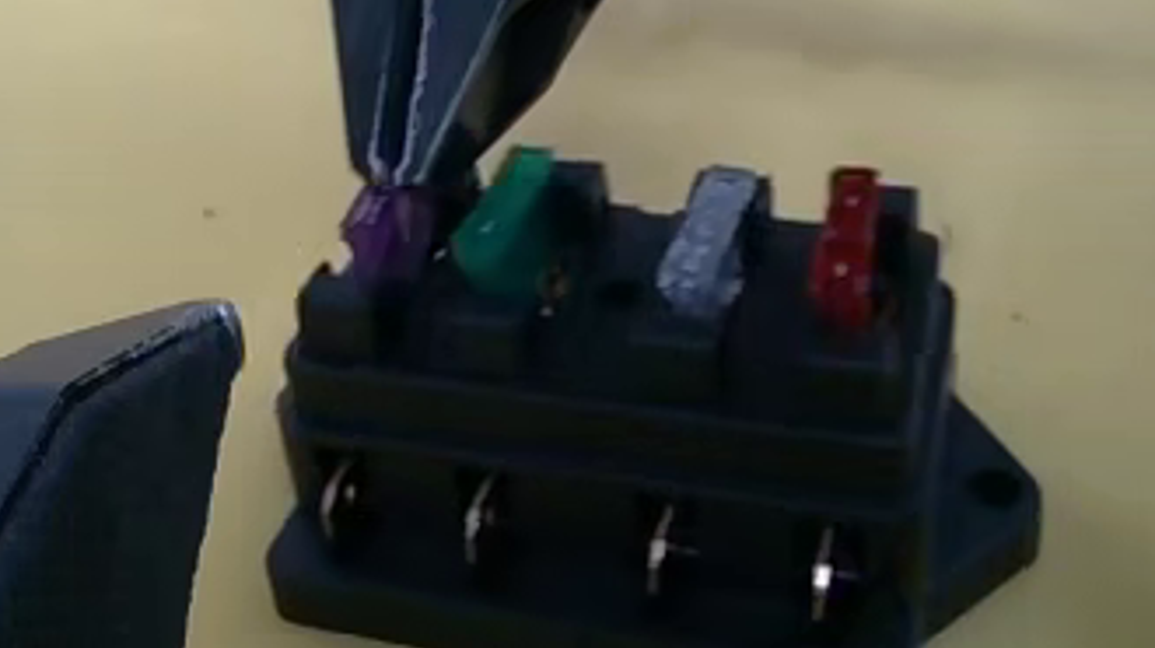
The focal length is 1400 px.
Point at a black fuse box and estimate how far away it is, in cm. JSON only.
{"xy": [736, 506], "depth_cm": 12.7}
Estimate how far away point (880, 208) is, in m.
0.132
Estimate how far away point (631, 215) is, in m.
0.143
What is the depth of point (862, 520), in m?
0.124
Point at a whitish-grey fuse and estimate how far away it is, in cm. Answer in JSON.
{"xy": [698, 274], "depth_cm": 12.6}
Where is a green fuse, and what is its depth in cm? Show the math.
Location: (502, 243)
Endpoints: (502, 162), (502, 295)
Size in pixels = 295 - 162 = 133 px
Actual size ≈ 1.3 cm
Distance from the camera = focal length * actual size / size in pixels = 1400 * 1.3 / 133 = 13.7 cm
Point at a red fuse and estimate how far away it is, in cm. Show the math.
Location: (852, 190)
Endpoints: (839, 331), (849, 170)
Size in pixels = sqrt((849 - 839)^2 + (331 - 170)^2) = 161 px
Actual size ≈ 1.6 cm
Distance from the camera = focal length * actual size / size in pixels = 1400 * 1.6 / 161 = 13.9 cm
